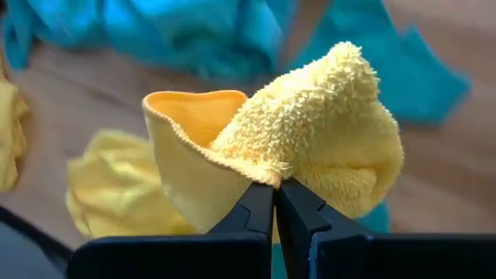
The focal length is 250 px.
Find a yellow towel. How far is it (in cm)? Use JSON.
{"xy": [14, 111], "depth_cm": 39.0}
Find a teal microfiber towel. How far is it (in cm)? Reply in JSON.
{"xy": [424, 89], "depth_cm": 29.4}
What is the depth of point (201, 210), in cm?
11.9
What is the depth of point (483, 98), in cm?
28.9
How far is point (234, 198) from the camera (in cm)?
10.4
